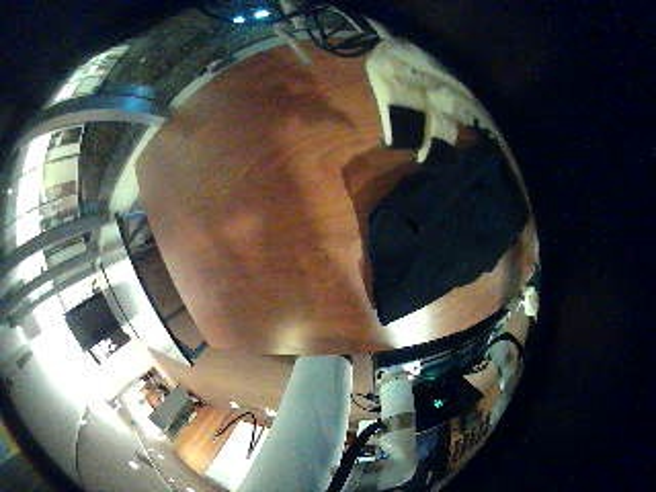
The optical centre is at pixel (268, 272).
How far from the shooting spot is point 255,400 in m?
2.24

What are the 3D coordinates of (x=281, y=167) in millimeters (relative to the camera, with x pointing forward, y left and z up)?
(187, -21, 148)

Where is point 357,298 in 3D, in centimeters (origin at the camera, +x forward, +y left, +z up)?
(21.7, -14.2, -4.0)

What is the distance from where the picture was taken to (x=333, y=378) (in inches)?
34.41

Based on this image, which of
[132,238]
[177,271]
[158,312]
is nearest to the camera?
[177,271]

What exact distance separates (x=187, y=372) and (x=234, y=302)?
3946mm

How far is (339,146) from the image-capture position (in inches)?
5.87

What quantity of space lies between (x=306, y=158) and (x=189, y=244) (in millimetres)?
274

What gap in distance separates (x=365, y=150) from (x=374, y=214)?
0.09 metres

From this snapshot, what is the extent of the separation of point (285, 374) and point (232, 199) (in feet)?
6.12

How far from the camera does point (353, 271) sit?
0.20m

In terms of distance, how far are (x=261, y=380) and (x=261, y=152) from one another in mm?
2300

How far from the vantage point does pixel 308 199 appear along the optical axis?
0.632ft

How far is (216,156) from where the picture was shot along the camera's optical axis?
0.697 ft

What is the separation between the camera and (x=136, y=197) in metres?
0.72

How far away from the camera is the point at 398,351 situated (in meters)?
0.31

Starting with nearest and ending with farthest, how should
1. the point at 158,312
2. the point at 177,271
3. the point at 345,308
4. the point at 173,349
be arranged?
the point at 345,308, the point at 177,271, the point at 158,312, the point at 173,349

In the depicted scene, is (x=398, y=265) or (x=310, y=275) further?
(x=310, y=275)

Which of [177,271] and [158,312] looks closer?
[177,271]

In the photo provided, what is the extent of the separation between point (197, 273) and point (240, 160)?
24.6 cm

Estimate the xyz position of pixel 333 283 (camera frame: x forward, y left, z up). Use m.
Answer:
(0.224, -0.101, -0.017)

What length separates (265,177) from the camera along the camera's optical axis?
0.659 ft

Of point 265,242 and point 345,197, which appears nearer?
point 345,197
